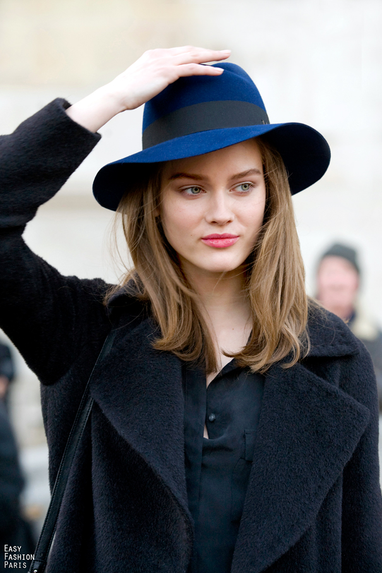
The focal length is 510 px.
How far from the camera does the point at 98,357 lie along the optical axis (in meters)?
1.45

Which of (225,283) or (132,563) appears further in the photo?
(225,283)

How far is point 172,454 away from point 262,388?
35cm

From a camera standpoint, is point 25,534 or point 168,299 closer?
point 168,299

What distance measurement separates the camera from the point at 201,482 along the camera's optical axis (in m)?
1.35

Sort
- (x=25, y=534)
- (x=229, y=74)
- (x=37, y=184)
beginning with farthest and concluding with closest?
(x=25, y=534), (x=229, y=74), (x=37, y=184)

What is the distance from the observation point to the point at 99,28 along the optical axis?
3.80 meters

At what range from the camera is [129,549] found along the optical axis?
50.1 inches

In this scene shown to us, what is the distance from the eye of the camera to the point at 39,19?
12.3ft

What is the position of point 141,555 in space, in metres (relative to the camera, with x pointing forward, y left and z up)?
(1.27, 0.13, -0.67)

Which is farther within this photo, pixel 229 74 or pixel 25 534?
pixel 25 534

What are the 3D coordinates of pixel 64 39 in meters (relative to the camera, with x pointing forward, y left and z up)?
(3.79, 0.95, 1.85)

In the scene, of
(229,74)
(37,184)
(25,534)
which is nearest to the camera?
(37,184)

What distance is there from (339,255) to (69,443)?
2.89 m

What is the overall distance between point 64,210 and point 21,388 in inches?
54.0

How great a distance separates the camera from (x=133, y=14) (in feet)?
12.5

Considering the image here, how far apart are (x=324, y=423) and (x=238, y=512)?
0.33 m

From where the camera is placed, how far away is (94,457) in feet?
4.37

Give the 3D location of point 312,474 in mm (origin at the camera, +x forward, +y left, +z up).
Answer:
(1315, -315, -489)

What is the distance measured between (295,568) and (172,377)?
0.59 m

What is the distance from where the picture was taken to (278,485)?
131 cm

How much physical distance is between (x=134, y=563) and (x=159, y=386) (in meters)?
0.44

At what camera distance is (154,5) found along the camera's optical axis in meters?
3.82
